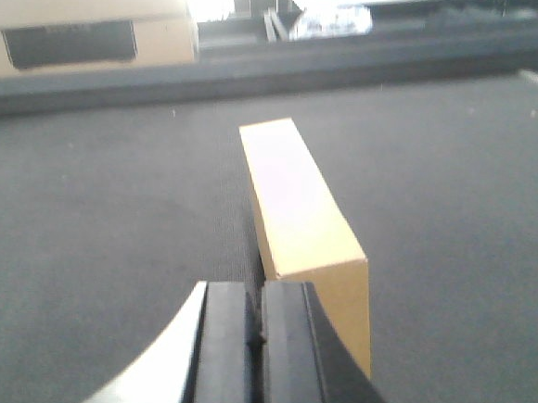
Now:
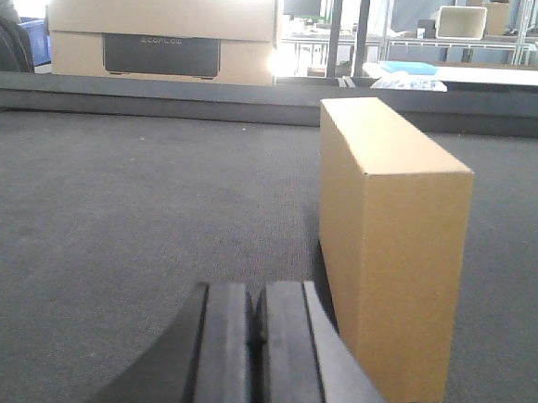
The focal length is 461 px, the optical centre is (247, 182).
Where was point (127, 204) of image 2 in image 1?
[69, 240]
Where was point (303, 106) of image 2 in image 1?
[229, 79]
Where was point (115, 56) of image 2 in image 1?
[21, 51]
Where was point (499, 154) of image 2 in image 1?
[417, 105]
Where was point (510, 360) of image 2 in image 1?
[426, 359]
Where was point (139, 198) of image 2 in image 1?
[80, 230]
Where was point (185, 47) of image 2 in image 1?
[95, 33]
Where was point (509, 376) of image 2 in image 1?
[425, 376]
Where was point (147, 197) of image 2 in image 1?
[87, 227]
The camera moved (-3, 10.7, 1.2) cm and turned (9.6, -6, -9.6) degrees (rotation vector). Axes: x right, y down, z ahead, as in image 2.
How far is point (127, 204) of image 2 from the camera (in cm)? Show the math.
In image 1: (69, 240)
Lens distortion: small
Corrected for the turn = (69, 240) rotated by (-9.6, 6, 9.6) degrees = (105, 290)
Parallax in y = 290 - 204 = 86 px
Pixels from centre = 290 - 182 = 108 px
Depth = (focal length * move down - pixels from centre * move ahead) / parallax = (461 * 10.7 - 108 * 1.2) / 86 = (4932.7 - 129.6) / 86 = 4803.1 / 86 = 55.9 cm
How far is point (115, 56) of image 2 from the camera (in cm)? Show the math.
In image 1: (21, 51)
Lens distortion: small
Corrected for the turn = (21, 51) rotated by (-9.6, 6, 9.6) degrees = (102, 106)
Parallax in y = 106 - 56 = 50 px
Pixels from centre = 106 - 182 = -76 px
Depth = (focal length * move down - pixels from centre * move ahead) / parallax = (461 * 10.7 - (-76) * 1.2) / 50 = (4932.7 - (-91.2)) / 50 = 5023.9 / 50 = 100.5 cm
